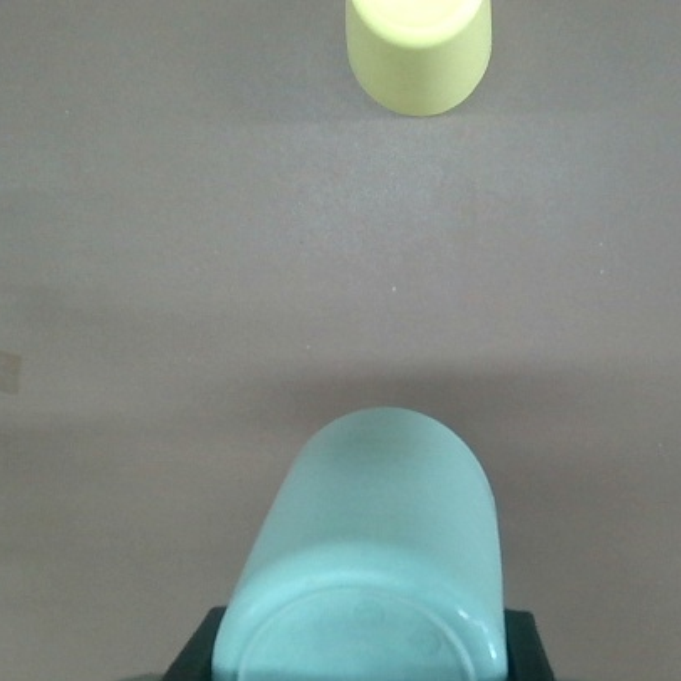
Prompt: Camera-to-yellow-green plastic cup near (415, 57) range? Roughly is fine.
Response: 0.28m

